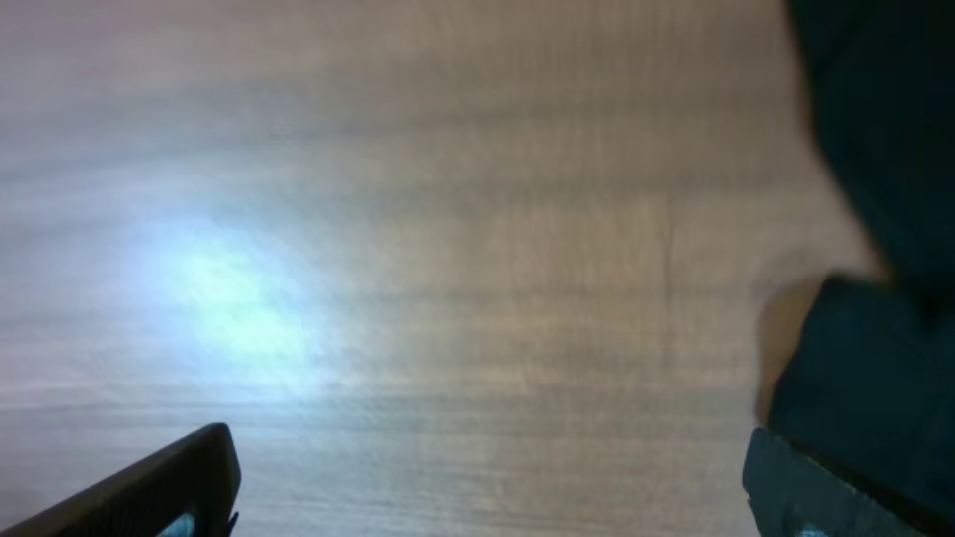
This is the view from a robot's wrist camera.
Q: The gripper needs to line up with the black fabric at (901,399); what side-to-side move does that take? Answer in cm.
A: 18.9 cm right.
Q: In the approach direction, what's the distance between the fingertips and the black fabric at (901,399)? Answer in cm.
A: 12.9 cm.
